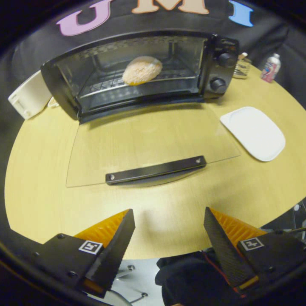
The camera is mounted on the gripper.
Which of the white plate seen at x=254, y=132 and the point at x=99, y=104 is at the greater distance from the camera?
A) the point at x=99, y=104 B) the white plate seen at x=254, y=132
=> A) the point at x=99, y=104
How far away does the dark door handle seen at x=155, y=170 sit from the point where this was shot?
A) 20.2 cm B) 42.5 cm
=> A) 20.2 cm
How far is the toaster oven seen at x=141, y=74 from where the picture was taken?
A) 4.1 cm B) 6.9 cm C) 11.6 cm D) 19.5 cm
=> D) 19.5 cm
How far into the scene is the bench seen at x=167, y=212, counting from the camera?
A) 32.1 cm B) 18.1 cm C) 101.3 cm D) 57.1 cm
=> B) 18.1 cm
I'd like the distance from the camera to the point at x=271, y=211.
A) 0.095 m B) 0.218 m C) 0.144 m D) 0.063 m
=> C) 0.144 m
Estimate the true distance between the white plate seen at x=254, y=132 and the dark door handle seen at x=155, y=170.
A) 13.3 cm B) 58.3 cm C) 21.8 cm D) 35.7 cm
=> C) 21.8 cm
